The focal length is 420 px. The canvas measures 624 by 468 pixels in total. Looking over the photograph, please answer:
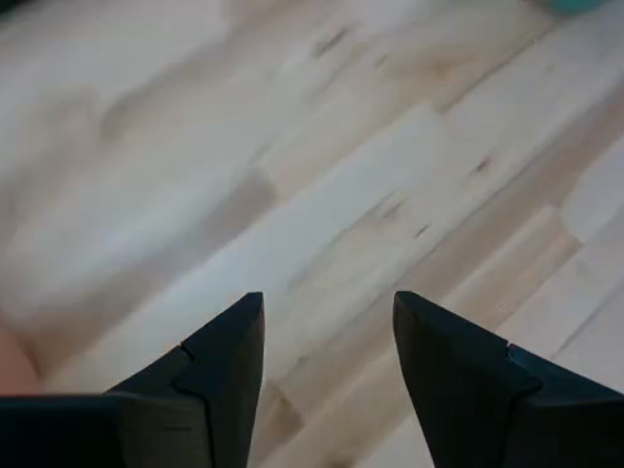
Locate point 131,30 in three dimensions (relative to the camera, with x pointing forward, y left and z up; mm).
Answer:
(310, 136, 153)

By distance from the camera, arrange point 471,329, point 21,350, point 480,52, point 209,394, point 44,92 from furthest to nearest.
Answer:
point 480,52, point 44,92, point 21,350, point 471,329, point 209,394

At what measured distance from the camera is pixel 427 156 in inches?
13.38

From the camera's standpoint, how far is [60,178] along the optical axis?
282 mm

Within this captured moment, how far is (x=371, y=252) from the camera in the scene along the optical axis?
12.47 inches

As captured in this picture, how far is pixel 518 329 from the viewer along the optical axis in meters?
0.329

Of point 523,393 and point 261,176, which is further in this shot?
point 261,176

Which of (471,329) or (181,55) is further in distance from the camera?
(181,55)

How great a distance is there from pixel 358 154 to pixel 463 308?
0.142 meters

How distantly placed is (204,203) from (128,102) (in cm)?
9.4

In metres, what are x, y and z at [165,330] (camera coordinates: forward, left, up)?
(0.278, 0.099, -0.065)

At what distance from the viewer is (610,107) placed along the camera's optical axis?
1.258ft

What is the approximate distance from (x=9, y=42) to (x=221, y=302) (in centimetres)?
24.1

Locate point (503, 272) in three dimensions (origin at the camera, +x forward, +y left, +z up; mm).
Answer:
(335, -149, -30)

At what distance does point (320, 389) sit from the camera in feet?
0.958

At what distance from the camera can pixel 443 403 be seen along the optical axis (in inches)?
3.15

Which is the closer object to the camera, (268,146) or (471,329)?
(471,329)

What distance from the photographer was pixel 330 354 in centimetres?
29.8

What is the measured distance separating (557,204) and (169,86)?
0.323m

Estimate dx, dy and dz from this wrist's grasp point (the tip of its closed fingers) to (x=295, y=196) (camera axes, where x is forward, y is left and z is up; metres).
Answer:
(0.203, 0.017, 0.048)

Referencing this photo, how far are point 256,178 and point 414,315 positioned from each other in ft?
0.769

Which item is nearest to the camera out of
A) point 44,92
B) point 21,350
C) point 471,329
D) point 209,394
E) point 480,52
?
point 209,394

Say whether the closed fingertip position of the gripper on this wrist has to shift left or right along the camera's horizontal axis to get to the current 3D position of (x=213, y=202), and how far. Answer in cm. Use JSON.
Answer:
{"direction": "left", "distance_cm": 7.6}

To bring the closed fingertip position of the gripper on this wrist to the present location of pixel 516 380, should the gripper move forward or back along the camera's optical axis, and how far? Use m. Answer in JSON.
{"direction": "back", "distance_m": 0.046}

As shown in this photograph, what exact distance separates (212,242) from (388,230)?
0.131 metres

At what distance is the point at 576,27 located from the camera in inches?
15.42

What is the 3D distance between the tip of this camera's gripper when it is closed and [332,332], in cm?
19.7
